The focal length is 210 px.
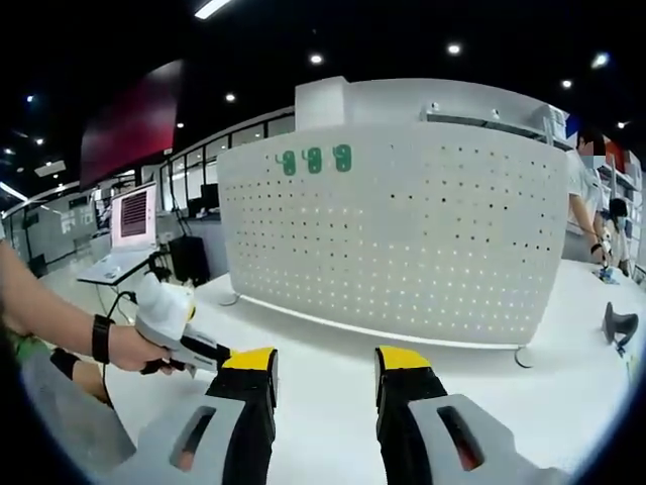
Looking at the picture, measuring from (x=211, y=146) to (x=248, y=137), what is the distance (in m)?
1.313

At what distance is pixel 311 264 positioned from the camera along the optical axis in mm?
397

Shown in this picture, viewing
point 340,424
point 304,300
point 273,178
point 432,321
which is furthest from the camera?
point 304,300

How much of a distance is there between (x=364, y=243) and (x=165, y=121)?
25.54 inches

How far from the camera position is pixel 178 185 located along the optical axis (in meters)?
4.718

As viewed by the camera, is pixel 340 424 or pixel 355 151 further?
pixel 355 151

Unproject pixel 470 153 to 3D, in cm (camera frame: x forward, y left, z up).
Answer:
(23.0, -20.6, 13.8)

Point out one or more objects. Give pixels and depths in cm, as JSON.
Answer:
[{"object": "pegboard", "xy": [404, 227], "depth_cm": 30.7}]

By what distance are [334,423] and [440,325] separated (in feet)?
0.787

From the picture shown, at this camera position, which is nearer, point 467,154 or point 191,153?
point 467,154

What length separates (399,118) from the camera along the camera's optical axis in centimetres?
221.8

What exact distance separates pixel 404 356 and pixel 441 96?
303.9 cm

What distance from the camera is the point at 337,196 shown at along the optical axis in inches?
13.28

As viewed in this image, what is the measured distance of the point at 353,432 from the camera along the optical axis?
0.621ft

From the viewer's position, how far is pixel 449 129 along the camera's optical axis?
0.763 ft

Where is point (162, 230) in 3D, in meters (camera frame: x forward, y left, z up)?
(3.838, 3.779, 0.446)

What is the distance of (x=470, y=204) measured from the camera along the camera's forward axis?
252 mm

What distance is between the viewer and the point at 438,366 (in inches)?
11.01
